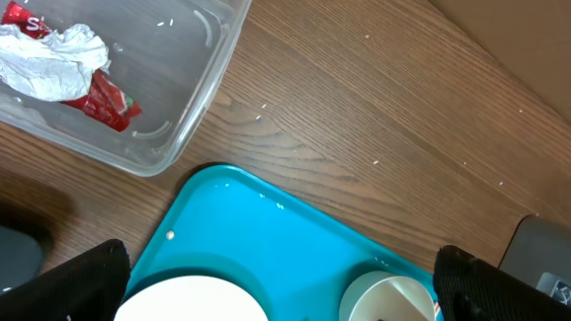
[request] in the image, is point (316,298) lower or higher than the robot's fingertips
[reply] lower
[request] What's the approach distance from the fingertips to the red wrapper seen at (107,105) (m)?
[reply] ~0.211 metres
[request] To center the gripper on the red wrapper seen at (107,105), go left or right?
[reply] left
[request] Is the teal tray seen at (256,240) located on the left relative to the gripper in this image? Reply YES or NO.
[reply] YES
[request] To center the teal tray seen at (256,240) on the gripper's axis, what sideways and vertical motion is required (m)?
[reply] left 0.030 metres, then down 0.191 metres
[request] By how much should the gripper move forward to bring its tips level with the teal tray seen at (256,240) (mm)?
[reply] ~214 millimetres
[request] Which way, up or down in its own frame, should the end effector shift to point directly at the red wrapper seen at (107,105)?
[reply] down
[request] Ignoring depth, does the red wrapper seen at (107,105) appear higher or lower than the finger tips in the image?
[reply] higher
